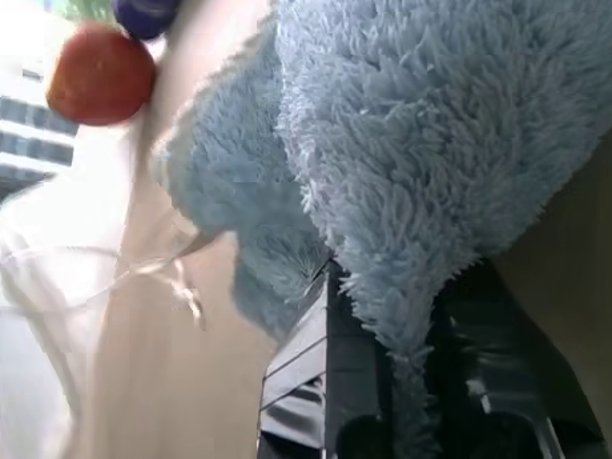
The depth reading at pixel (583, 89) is 62 millimeters.
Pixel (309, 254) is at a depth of 111 millimeters.
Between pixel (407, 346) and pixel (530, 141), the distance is 29 millimeters.
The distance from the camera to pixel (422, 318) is 62 millimeters.
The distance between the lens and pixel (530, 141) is 63 millimeters.
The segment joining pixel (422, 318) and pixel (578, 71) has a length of 36 millimeters.
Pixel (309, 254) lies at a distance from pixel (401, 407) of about 52 millimeters.
